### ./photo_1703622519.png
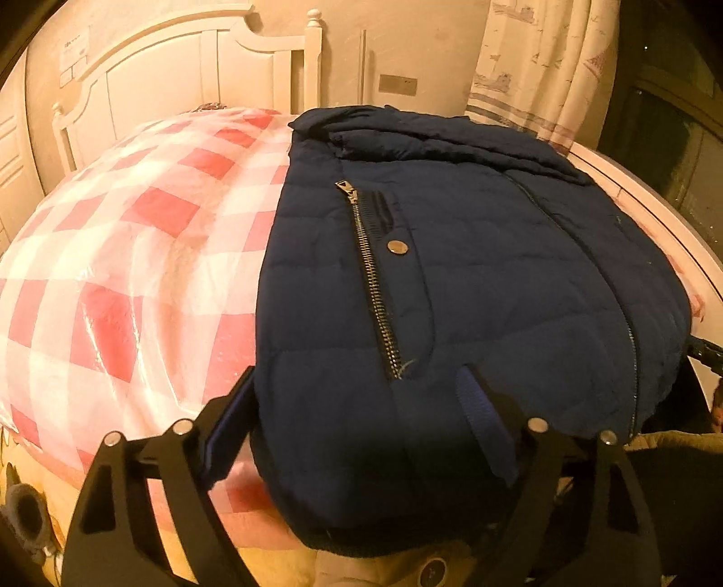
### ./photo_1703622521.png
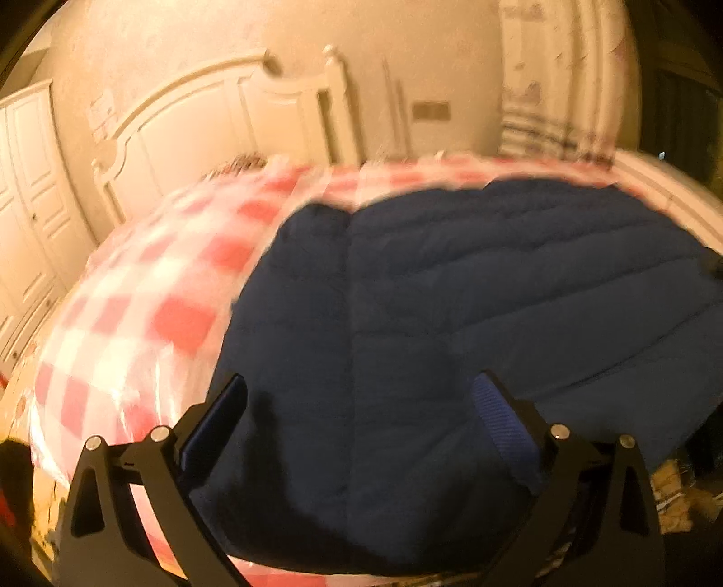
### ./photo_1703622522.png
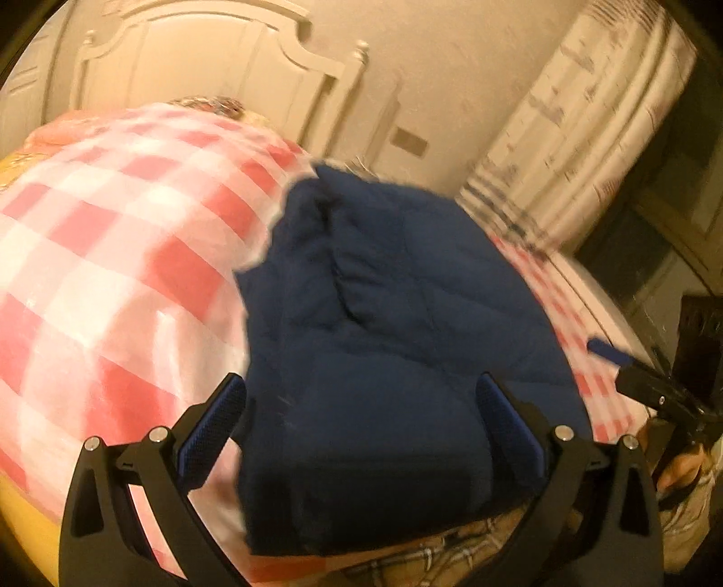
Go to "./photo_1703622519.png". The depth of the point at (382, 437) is 0.099 metres.
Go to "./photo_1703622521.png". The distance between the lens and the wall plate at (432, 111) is 0.987 metres.
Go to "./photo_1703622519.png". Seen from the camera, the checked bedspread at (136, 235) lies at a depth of 0.156 metres.
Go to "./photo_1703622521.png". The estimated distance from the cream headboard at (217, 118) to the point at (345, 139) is 0.607 metres.
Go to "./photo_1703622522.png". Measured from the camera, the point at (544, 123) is 0.784 metres away.
